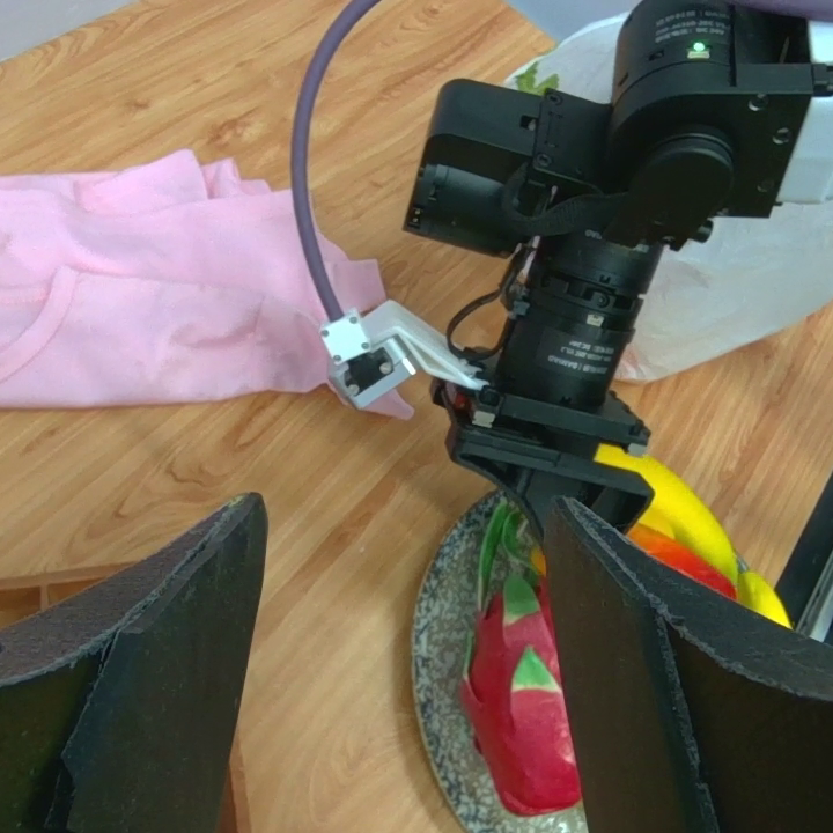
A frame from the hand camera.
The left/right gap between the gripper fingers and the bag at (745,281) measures 20.8 centimetres right.
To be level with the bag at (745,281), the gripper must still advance 28.7 centimetres.
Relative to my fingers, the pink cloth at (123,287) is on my left.
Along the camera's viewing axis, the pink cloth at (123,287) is 49.0 centimetres out.
